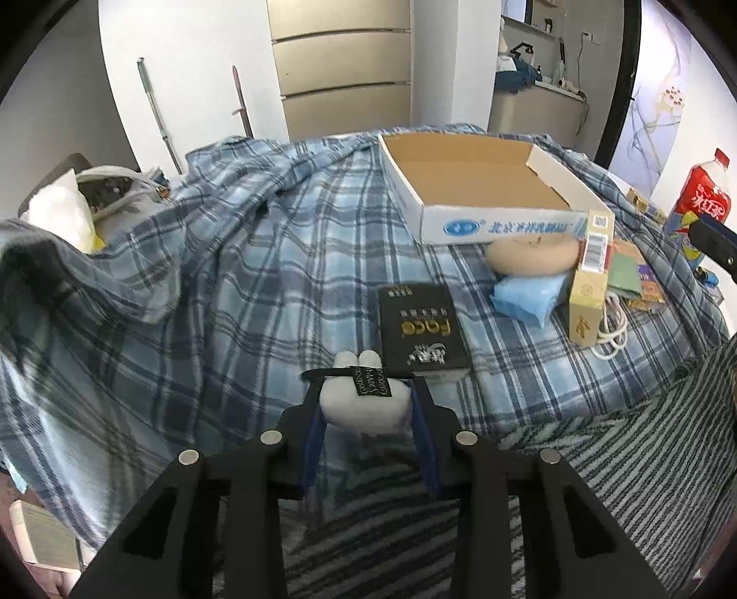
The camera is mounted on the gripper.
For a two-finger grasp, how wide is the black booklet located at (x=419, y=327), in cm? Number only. 5
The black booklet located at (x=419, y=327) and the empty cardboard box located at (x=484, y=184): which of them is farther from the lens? empty cardboard box
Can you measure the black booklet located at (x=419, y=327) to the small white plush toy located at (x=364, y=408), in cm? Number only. 7
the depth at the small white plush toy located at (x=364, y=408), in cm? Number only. 10
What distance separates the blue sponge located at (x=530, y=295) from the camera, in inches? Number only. 6
